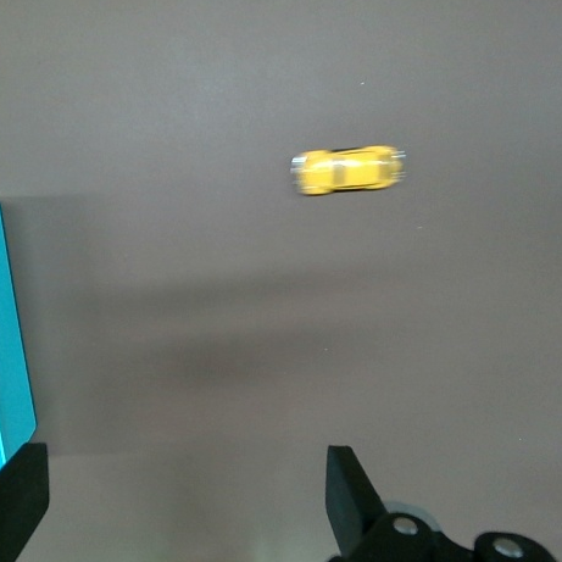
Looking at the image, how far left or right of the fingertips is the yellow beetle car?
Looks like 18.2 cm to the right.
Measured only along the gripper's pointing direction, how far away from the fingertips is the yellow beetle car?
Still 37.3 cm.
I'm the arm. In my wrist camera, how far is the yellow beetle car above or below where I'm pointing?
The yellow beetle car is 15.0 cm up.
